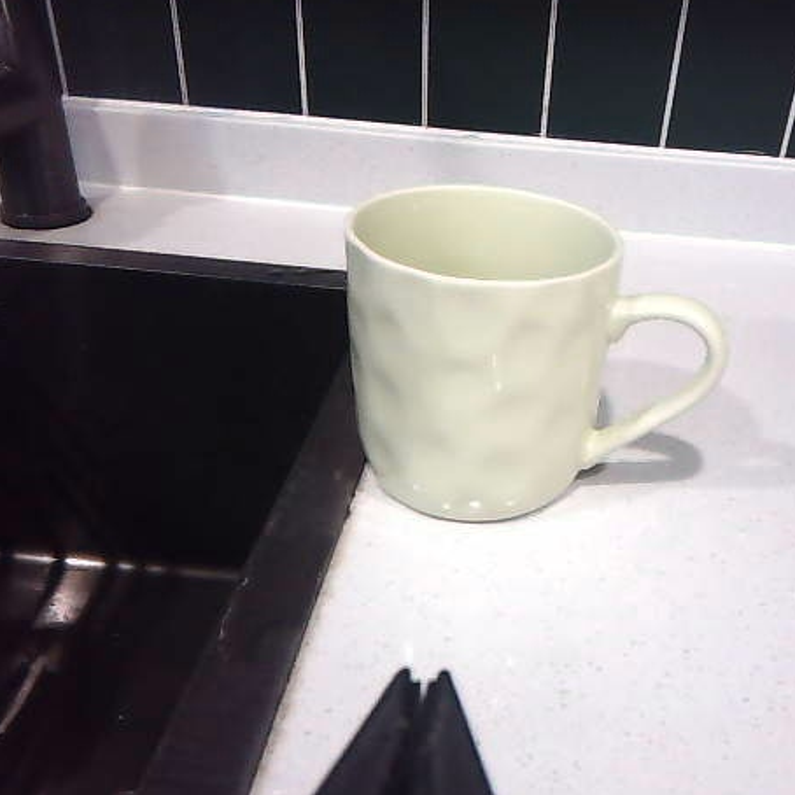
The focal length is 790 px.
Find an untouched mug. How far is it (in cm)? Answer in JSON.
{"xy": [487, 309], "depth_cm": 23.3}
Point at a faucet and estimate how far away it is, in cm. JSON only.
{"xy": [0, 98], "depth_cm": 41.9}
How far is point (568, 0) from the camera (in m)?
0.478
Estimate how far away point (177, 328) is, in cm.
43.4
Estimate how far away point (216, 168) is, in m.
0.533
